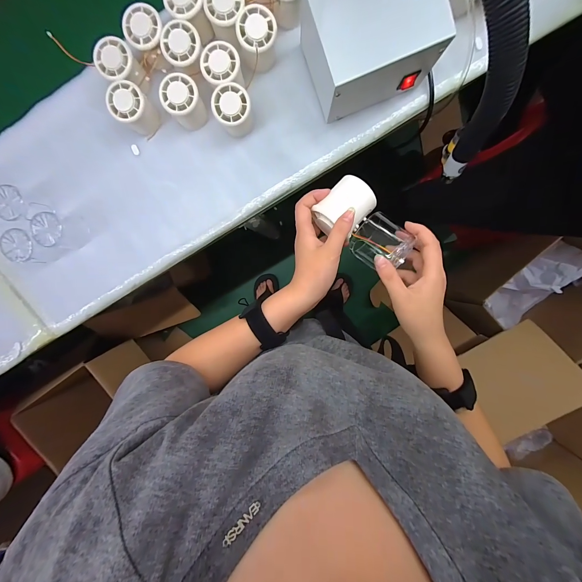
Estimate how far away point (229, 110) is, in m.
0.389
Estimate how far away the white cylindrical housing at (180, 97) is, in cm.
41.6
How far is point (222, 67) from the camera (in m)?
0.382
